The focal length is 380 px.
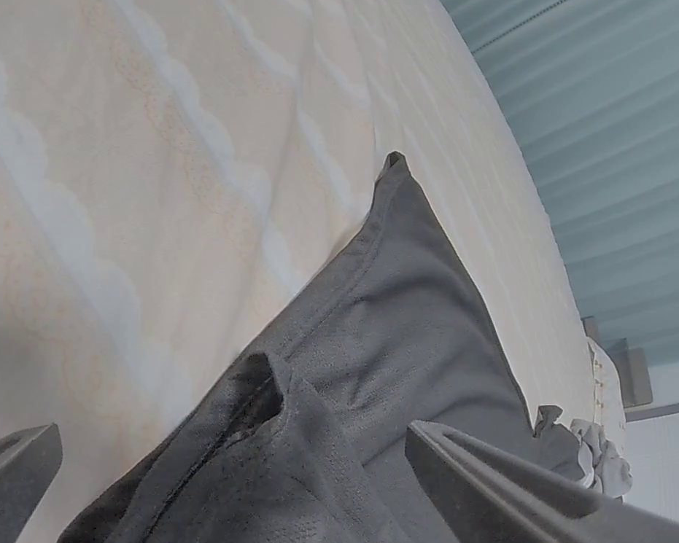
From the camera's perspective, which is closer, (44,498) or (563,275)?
(44,498)

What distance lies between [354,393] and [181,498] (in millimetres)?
94

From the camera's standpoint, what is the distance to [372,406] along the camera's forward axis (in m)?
0.18

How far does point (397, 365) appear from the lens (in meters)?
0.21

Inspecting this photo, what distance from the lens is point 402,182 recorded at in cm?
27.2

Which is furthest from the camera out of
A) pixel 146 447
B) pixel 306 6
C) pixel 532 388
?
pixel 532 388

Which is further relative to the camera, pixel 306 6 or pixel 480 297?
pixel 480 297

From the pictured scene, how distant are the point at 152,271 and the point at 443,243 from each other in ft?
0.79

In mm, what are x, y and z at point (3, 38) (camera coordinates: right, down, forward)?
(-107, -80, 79)

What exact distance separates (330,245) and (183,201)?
8.6 cm

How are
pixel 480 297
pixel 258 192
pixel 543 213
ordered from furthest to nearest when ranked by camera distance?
pixel 543 213 → pixel 480 297 → pixel 258 192

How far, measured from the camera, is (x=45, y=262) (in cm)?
8.5

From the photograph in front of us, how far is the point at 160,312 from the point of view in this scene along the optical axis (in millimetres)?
113

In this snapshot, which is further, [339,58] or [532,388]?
[532,388]

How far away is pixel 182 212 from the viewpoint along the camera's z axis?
5.02 inches

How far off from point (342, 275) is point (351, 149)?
9.7cm

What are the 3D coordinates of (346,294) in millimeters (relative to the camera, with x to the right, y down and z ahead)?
(3, 11, 182)

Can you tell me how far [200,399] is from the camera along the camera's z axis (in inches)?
4.64

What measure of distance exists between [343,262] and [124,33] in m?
0.14

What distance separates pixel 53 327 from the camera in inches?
3.31

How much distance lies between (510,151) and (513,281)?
0.53 meters

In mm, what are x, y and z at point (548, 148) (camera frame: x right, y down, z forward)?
(841, -462, 1419)

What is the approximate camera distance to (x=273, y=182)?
0.17 m
